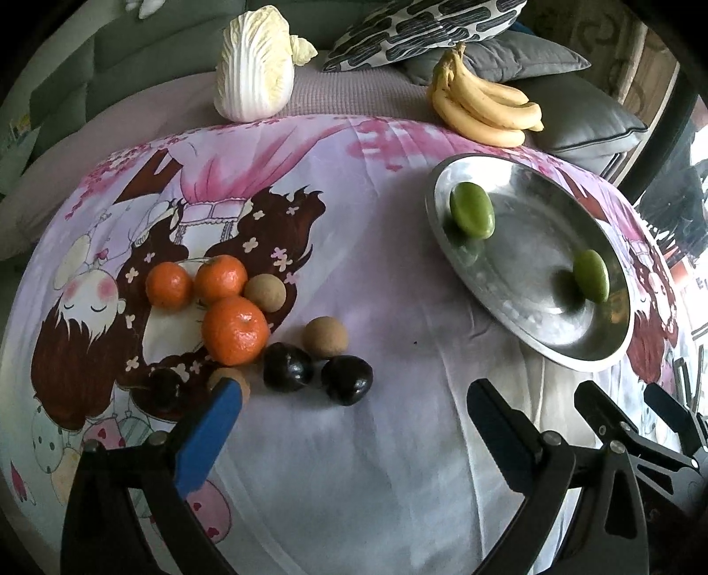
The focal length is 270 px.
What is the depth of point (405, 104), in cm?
35.0
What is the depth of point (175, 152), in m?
0.262
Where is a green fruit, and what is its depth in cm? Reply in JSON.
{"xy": [470, 204], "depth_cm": 19.6}
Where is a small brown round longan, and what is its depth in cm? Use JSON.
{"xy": [325, 338], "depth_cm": 15.4}
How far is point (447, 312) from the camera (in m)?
0.179
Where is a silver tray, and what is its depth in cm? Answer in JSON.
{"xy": [520, 272], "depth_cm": 20.3}
